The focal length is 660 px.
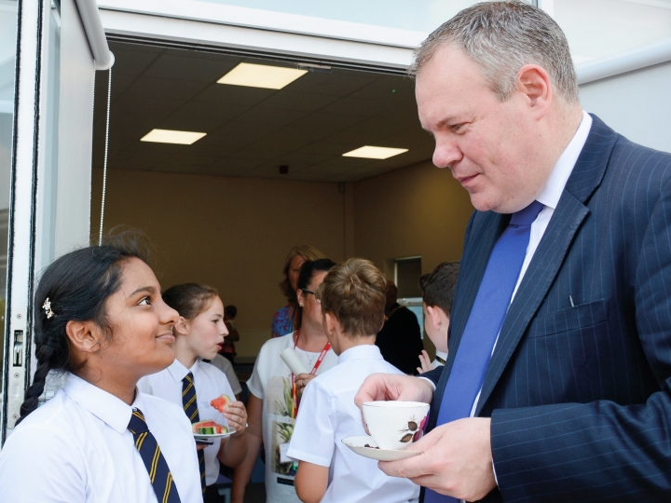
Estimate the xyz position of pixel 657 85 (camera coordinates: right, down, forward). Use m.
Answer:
(1.08, -0.56, 2.20)

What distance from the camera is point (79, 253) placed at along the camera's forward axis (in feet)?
5.42

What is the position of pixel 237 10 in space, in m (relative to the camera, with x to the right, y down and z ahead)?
(-0.38, -0.93, 2.55)

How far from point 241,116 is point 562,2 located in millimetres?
5190

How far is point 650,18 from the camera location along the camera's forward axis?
3.32 metres

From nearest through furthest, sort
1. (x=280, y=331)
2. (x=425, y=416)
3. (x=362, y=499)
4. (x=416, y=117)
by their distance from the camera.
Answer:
1. (x=425, y=416)
2. (x=362, y=499)
3. (x=280, y=331)
4. (x=416, y=117)

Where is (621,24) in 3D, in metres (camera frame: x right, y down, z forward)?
(1.42, -1.13, 3.26)

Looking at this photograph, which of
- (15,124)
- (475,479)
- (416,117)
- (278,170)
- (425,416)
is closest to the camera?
(475,479)

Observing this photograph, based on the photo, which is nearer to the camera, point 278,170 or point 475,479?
point 475,479

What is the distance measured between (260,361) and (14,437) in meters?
1.80

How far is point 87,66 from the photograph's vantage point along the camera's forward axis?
2.26 meters

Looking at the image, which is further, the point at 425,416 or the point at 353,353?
the point at 353,353

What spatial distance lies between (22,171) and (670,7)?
327cm

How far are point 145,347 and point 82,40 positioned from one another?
1.11 metres

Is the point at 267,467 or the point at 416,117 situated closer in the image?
the point at 267,467

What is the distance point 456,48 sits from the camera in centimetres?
110

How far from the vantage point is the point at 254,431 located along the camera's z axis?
3057 mm

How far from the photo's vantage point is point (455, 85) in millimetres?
1090

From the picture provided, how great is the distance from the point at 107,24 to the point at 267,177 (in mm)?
9100

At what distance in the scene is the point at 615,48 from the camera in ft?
10.6

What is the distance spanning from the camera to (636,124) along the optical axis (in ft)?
7.61

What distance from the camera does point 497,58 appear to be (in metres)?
1.07

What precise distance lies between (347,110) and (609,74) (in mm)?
5227
